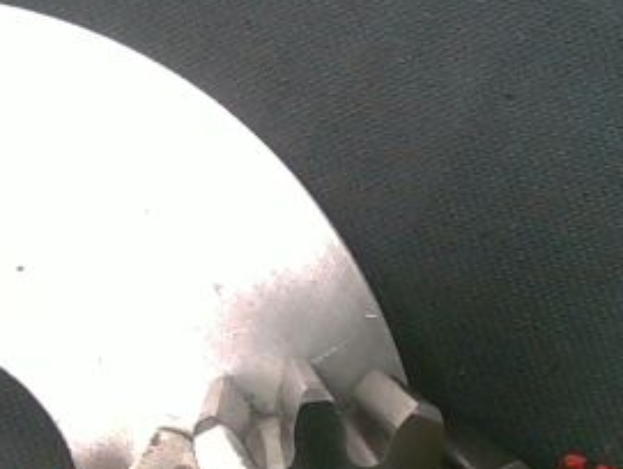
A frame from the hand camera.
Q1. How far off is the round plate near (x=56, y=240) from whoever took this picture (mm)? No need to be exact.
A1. 112 millimetres

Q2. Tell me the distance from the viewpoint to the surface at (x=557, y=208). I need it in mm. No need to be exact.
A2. 124 millimetres

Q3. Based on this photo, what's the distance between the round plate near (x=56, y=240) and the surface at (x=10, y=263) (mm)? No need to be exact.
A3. 7 millimetres

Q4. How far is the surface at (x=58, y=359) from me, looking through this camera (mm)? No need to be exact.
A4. 112 millimetres

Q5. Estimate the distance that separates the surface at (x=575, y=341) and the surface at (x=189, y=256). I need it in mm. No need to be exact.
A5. 54 millimetres

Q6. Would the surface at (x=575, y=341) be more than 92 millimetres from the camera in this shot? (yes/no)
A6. yes

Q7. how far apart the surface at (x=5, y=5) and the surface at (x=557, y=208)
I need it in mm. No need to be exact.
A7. 80 millimetres

